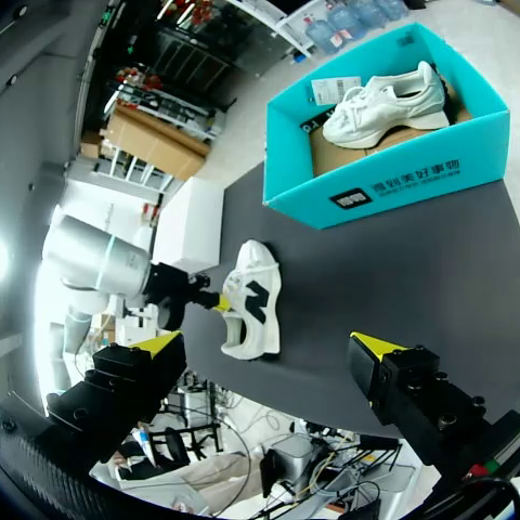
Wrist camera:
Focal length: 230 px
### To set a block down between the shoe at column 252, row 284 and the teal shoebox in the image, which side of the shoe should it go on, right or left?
right

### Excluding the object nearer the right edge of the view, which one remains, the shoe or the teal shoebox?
the shoe

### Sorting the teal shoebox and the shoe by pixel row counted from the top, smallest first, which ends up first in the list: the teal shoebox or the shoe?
the teal shoebox

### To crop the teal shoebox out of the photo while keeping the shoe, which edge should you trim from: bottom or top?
top

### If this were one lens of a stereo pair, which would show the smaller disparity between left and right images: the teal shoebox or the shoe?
the shoe

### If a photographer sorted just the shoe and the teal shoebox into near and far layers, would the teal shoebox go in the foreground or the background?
the foreground

